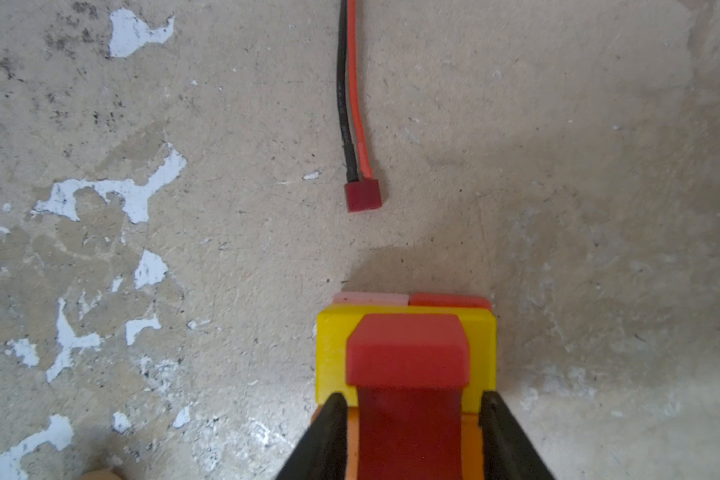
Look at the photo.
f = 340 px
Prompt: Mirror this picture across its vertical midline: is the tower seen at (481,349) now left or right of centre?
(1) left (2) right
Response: 1

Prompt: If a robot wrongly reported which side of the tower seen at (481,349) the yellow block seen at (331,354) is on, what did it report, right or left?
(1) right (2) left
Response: 1

